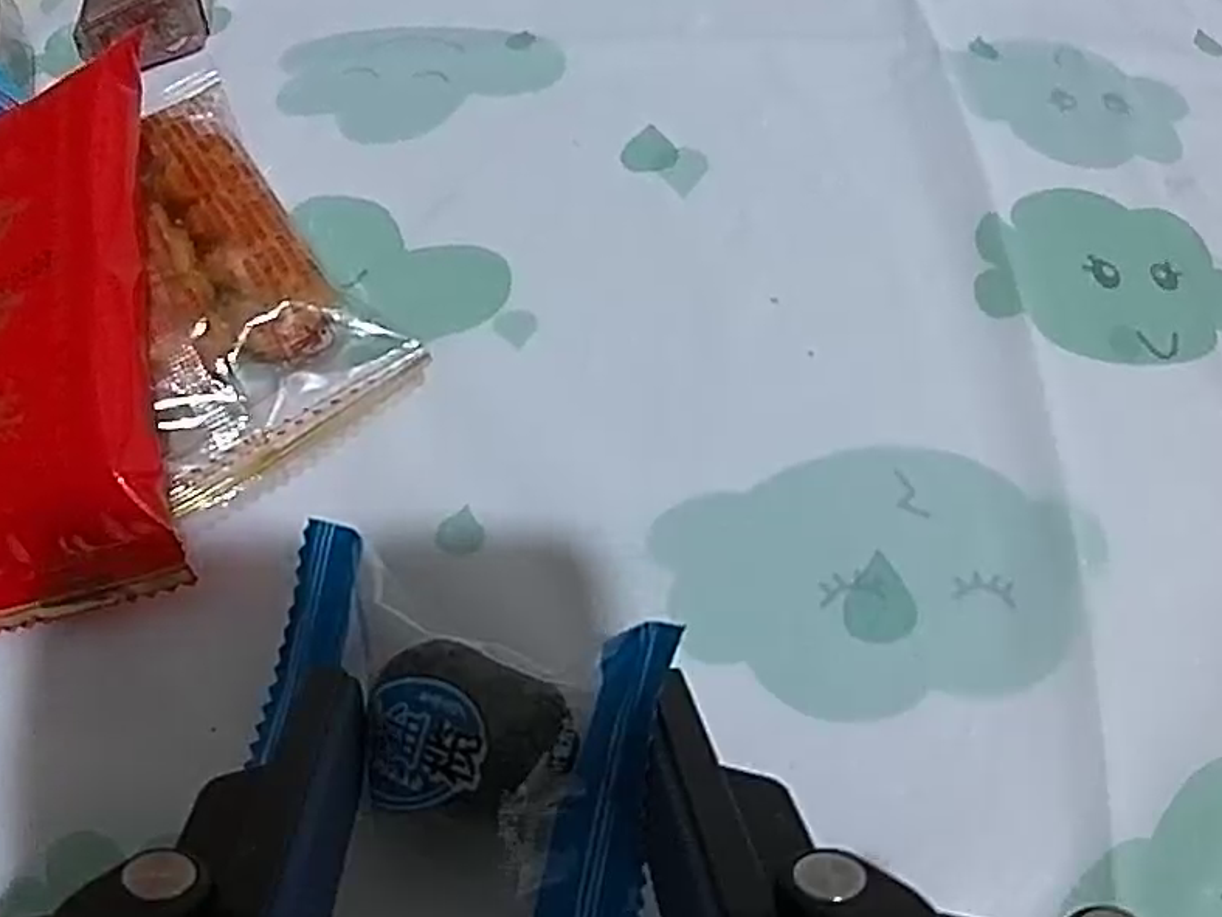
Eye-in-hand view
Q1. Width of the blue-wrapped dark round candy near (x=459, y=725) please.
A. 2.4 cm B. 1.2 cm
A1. A. 2.4 cm

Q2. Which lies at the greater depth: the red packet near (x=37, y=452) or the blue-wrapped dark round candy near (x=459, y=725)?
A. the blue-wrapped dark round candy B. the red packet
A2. B. the red packet

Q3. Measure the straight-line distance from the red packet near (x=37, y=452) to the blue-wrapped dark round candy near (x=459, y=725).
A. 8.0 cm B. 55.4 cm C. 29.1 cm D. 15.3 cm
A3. A. 8.0 cm

